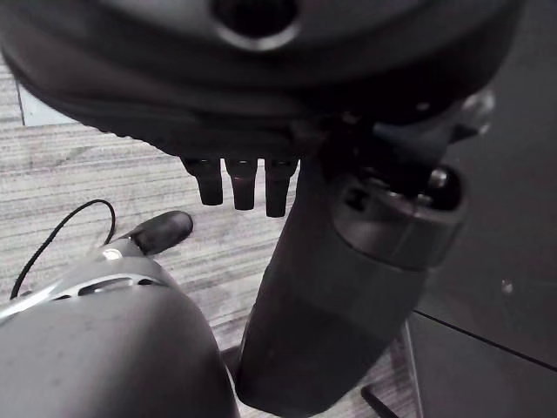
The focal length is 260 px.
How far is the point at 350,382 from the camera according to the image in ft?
0.24

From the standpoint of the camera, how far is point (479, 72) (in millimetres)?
45

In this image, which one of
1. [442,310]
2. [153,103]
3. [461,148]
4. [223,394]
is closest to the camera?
[153,103]

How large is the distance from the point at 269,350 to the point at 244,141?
62 millimetres

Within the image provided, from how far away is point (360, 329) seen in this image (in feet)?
0.21

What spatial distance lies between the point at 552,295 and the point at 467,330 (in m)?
0.13

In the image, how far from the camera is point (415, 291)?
2.32 inches

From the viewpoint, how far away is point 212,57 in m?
0.04

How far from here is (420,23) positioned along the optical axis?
0.04 m

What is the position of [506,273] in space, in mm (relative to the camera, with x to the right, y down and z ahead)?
(266, 67, 302)

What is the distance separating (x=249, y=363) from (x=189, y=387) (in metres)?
0.02

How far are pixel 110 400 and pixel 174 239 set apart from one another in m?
0.53

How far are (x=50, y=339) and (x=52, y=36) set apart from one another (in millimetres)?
99

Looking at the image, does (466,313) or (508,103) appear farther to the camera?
(466,313)

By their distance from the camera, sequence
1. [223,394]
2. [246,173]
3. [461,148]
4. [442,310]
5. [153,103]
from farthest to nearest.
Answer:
[442,310]
[461,148]
[246,173]
[223,394]
[153,103]

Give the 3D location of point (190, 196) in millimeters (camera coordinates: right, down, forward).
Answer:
(-203, -46, 601)

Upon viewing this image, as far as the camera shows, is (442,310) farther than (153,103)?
Yes

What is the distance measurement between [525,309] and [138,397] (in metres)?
0.39

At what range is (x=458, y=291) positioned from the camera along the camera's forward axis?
1.213 feet

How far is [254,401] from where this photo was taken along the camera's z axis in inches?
3.45

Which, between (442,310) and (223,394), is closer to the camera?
(223,394)

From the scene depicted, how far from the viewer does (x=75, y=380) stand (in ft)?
0.24

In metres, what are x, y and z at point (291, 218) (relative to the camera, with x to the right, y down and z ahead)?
(0.004, 0.000, 0.071)
